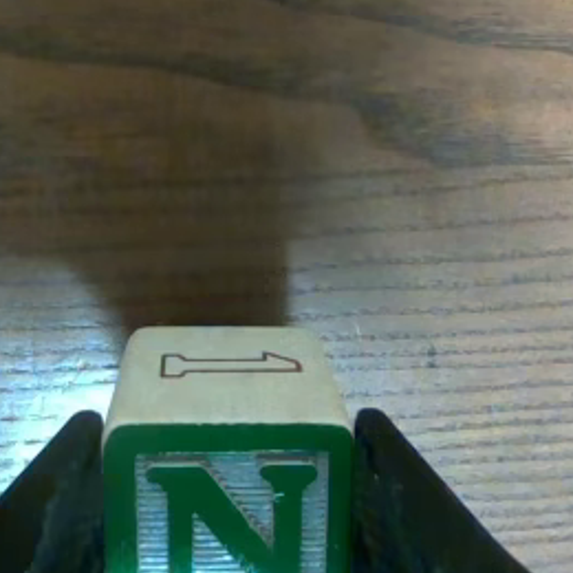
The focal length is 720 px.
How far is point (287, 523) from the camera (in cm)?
7.8
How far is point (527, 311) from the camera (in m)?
0.135
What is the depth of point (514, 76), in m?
0.126
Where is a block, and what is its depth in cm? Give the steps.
Location: (225, 439)
Endpoints: (104, 462), (349, 462)
Apparent span = 349 - 104 = 245 px
Real span ≈ 2.7 cm
Distance = focal length · real span / apparent span = 720 · 2.7 / 245 = 7.9 cm
